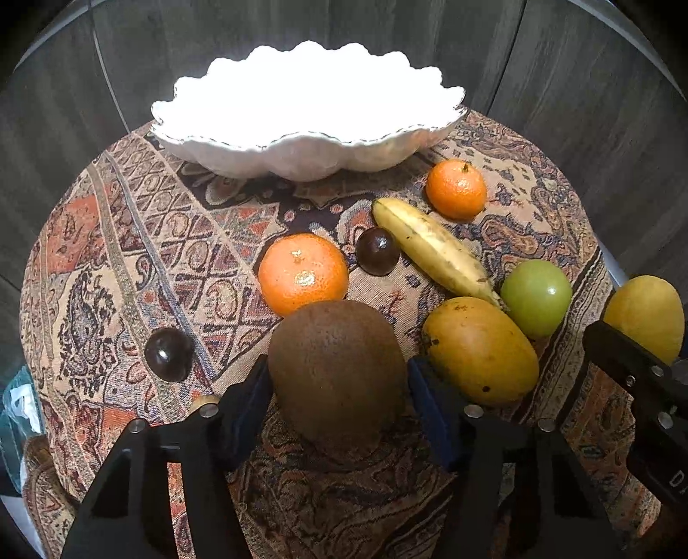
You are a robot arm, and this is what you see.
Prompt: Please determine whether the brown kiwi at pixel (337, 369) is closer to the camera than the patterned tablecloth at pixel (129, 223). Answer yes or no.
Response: yes

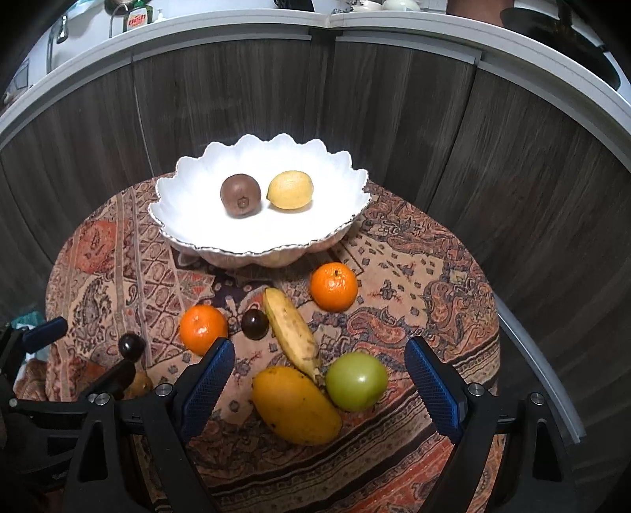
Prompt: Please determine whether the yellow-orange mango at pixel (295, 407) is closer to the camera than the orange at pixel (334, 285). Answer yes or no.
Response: yes

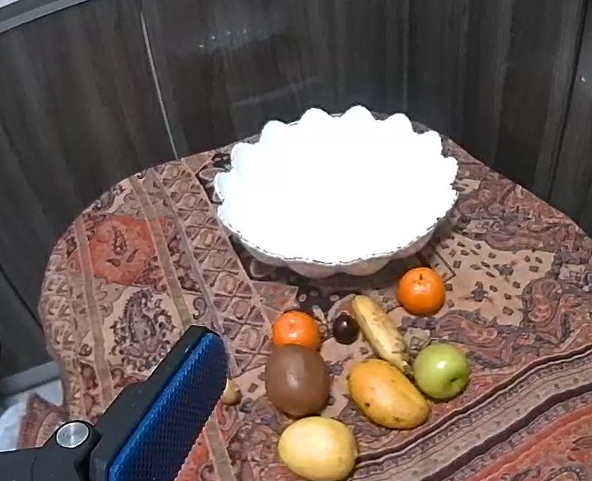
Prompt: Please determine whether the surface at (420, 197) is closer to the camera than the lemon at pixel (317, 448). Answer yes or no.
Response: no

